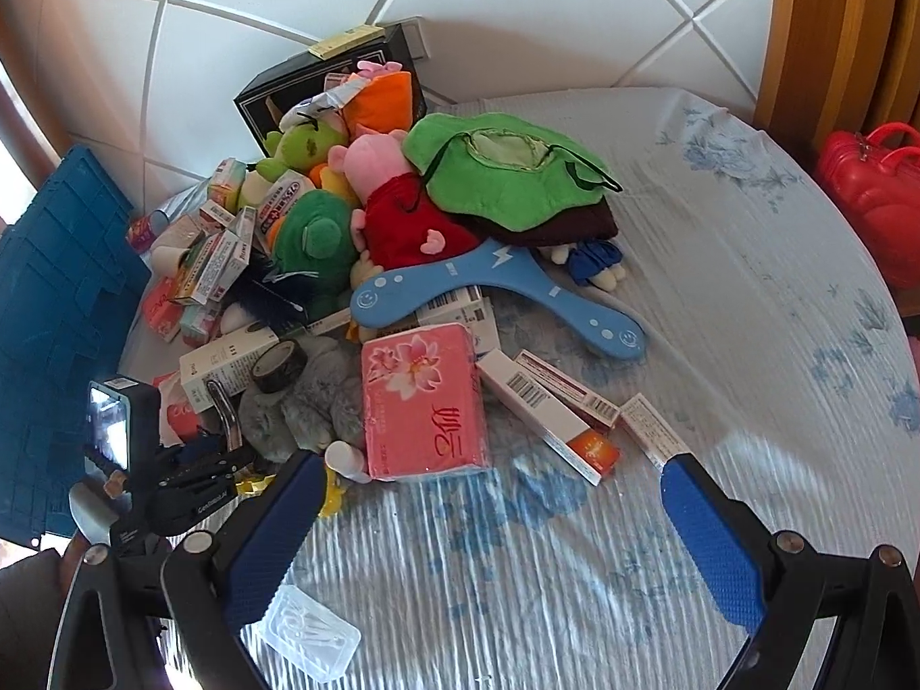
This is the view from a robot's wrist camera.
Input: Ranking the objects by how close they appear to the image's bottom edge, closest first, does the pink pack at (425, 427) rank above the green pack at (508, 171)?
Output: Yes
Input: In a top-to-bottom list of what's in the photo, would the pink pack at (425, 427) be placed after the green pack at (508, 171)?
Output: Yes
